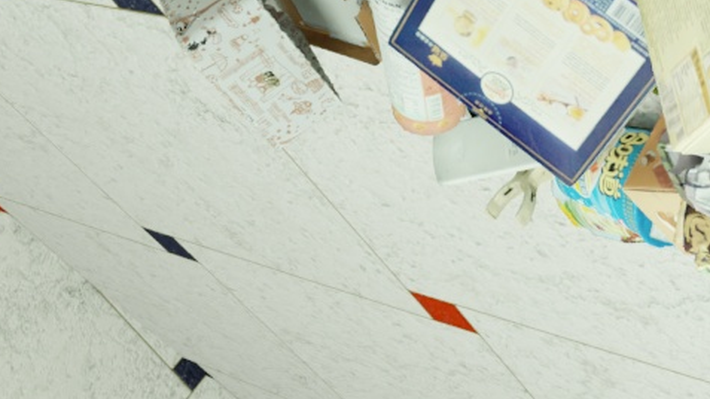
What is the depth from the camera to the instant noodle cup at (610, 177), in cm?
116.1
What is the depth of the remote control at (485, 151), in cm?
123.5
